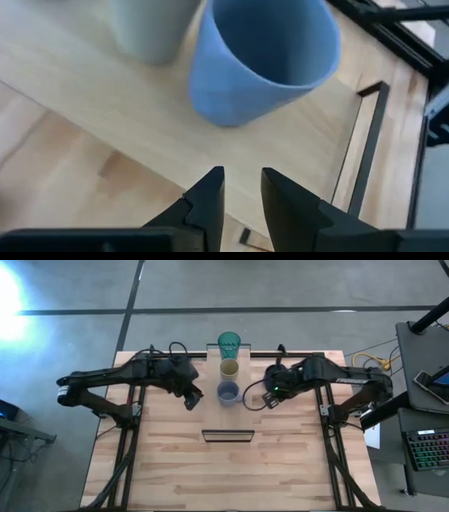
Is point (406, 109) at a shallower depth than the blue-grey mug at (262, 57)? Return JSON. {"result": false}
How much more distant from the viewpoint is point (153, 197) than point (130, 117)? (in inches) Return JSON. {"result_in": 4.9}
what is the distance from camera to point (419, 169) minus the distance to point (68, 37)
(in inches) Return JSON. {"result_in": 12.0}
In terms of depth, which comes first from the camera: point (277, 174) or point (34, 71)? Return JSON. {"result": "point (277, 174)"}
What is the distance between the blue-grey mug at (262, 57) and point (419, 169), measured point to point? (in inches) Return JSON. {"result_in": 19.3}
